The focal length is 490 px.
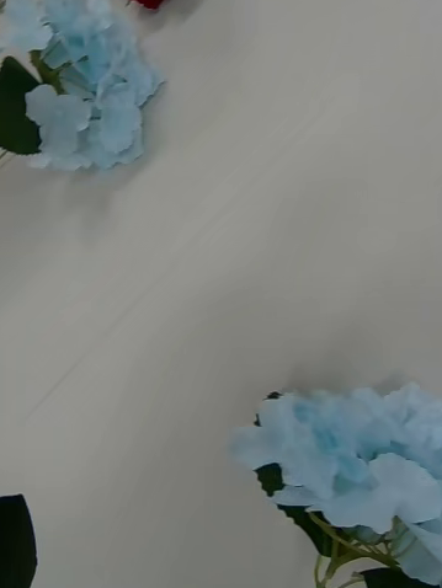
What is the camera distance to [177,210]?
40.8 centimetres

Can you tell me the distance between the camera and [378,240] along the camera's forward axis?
12.82 inches

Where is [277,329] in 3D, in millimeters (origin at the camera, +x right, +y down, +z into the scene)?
(41, 25, 350)

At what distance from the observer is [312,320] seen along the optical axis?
33.9 cm

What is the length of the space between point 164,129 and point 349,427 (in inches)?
12.01

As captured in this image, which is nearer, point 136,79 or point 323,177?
point 323,177

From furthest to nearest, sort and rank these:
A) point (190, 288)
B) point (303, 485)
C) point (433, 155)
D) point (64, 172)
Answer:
point (64, 172) → point (190, 288) → point (433, 155) → point (303, 485)

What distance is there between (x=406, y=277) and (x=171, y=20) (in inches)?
13.07

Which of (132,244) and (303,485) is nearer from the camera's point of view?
(303,485)

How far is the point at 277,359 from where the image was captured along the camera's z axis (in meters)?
0.35

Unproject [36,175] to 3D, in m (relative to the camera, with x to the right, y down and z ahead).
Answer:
(-0.191, -0.124, 0.501)

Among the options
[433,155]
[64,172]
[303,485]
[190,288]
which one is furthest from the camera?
[64,172]

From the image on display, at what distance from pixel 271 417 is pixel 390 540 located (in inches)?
3.99

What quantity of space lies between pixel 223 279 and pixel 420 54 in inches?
8.58

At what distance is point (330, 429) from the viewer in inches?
9.84

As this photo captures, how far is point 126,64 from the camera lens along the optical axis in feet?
1.39

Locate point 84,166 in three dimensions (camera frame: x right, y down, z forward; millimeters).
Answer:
(-126, -118, 443)

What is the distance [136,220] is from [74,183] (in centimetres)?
9.2

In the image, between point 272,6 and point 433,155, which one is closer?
point 433,155

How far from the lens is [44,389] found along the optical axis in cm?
44.5

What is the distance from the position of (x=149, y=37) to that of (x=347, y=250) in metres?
0.30

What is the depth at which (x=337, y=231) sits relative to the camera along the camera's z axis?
0.34 meters

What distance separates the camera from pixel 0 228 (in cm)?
51.3
